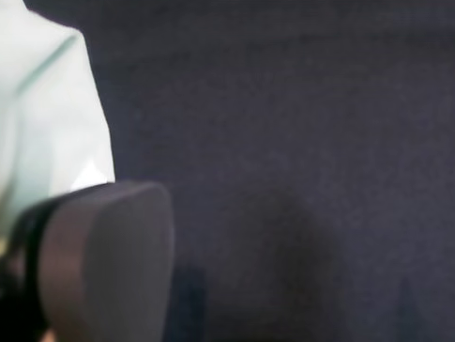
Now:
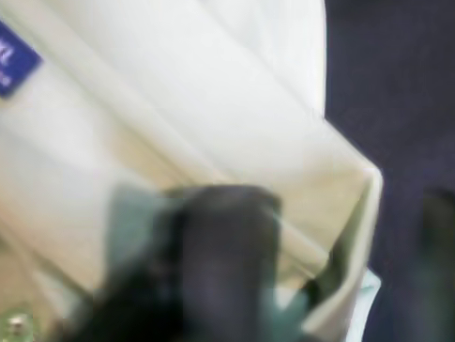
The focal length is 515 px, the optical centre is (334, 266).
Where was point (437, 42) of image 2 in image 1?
out of view
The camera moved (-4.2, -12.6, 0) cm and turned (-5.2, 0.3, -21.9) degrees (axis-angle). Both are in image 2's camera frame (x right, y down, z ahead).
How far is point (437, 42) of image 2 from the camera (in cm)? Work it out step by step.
Match in image 1: out of view, so can't triangulate
Depth: about 16.2 cm
